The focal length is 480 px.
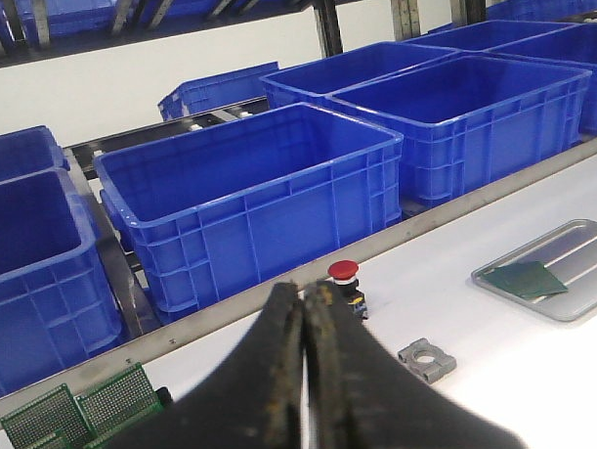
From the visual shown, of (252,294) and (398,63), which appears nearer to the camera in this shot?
(252,294)

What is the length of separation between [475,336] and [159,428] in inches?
21.52

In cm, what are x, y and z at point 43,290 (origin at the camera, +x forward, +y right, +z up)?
(53.5, -28.0, -7.1)

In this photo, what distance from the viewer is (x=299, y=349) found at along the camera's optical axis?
10.9 cm

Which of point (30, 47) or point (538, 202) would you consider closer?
point (538, 202)

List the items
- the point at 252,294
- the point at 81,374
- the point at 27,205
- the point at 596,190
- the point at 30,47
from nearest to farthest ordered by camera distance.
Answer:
the point at 81,374 → the point at 252,294 → the point at 27,205 → the point at 596,190 → the point at 30,47

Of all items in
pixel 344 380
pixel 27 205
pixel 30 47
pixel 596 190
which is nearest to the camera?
pixel 344 380

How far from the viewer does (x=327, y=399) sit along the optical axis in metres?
0.083

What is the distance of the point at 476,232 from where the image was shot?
0.779 m

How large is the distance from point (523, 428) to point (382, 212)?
399 millimetres

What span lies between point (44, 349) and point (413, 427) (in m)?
0.608

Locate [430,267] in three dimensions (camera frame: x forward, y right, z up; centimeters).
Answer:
(70.9, 19.4, -6.3)

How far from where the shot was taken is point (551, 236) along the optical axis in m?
0.710

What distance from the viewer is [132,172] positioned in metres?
0.844

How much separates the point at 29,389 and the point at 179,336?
6.94 inches

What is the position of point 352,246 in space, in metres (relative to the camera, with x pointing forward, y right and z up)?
(0.752, 0.084, -0.034)

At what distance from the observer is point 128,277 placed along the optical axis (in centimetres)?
75.1

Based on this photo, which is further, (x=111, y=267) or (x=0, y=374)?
(x=111, y=267)

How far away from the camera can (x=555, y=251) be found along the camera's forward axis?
67.4 cm

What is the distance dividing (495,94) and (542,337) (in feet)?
2.434

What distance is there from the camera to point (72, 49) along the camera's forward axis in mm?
2152

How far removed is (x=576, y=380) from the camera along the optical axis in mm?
463

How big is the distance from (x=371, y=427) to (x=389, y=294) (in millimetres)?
618
